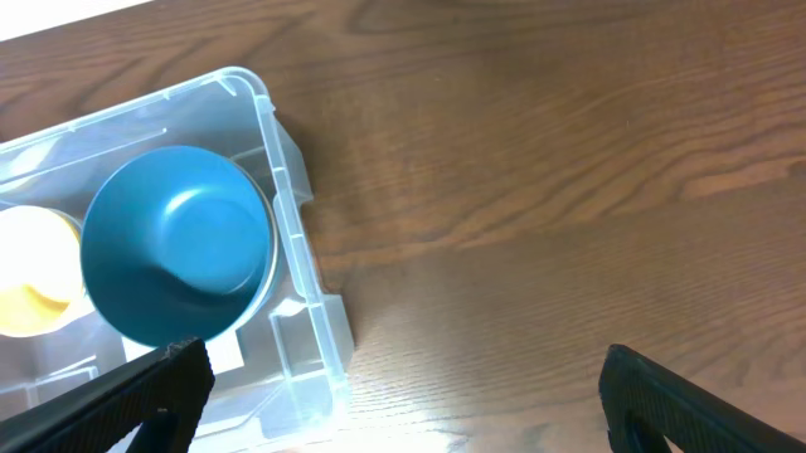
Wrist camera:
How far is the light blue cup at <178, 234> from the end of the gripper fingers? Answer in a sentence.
The gap from the gripper tips to the light blue cup at <178, 234> is around 36.9 centimeters.
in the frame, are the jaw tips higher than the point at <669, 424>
Yes.
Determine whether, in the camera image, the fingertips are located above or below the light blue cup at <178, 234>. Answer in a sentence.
In the camera image, the fingertips are below the light blue cup at <178, 234>.
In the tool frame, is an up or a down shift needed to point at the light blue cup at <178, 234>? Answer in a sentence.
To aim directly at the light blue cup at <178, 234>, the end effector must shift, in its own frame, down.
